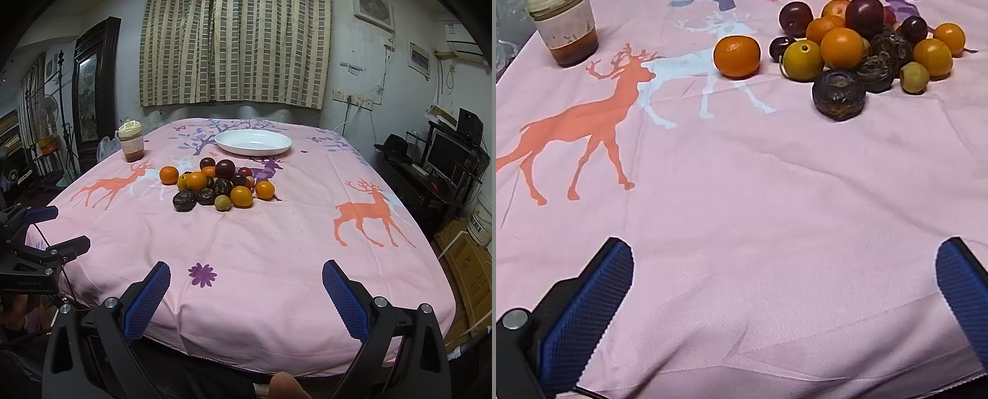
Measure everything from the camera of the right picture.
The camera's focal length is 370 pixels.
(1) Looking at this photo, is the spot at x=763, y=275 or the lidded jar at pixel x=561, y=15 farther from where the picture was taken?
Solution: the lidded jar at pixel x=561, y=15
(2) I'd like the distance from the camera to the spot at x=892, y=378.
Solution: 17 centimeters
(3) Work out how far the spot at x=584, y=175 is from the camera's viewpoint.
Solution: 29 centimeters
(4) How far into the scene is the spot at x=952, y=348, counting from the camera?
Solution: 16 centimeters
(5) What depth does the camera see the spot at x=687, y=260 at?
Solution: 22 centimeters
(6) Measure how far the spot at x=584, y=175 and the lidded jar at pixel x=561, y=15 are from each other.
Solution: 23 centimeters
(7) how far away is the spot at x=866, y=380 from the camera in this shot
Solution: 17 centimeters
